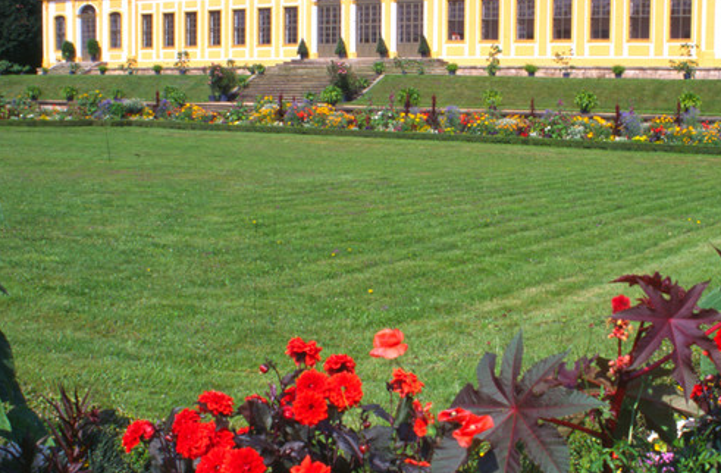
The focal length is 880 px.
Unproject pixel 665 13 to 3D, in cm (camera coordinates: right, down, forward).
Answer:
(1200, -875, 3347)

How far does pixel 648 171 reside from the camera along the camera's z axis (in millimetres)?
13984

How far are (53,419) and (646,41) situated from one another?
113 ft

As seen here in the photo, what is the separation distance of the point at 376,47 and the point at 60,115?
16.2 metres

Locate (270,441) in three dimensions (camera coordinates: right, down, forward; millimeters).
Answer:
(-224, 519, 2309)

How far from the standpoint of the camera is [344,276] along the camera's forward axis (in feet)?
21.1

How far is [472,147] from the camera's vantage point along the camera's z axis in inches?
738

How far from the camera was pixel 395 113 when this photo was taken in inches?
922

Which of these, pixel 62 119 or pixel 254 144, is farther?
pixel 62 119

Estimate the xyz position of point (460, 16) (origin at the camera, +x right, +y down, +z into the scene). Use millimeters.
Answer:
(4348, -9593, 37953)

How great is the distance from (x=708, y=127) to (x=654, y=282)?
19.0m

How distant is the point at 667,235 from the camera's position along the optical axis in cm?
820

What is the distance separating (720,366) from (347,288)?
415 cm

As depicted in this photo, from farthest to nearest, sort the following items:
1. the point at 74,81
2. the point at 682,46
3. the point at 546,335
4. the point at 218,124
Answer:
1. the point at 74,81
2. the point at 682,46
3. the point at 218,124
4. the point at 546,335

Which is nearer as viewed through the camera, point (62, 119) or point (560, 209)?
point (560, 209)

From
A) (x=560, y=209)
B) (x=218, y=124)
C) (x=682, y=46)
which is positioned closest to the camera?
(x=560, y=209)

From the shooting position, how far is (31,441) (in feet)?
8.11

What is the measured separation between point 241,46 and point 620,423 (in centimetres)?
4267

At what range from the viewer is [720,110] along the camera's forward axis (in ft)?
83.3

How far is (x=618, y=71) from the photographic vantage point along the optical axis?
106 feet

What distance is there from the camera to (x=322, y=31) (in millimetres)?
41204

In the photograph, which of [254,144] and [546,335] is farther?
[254,144]

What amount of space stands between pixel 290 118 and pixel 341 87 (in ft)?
23.3
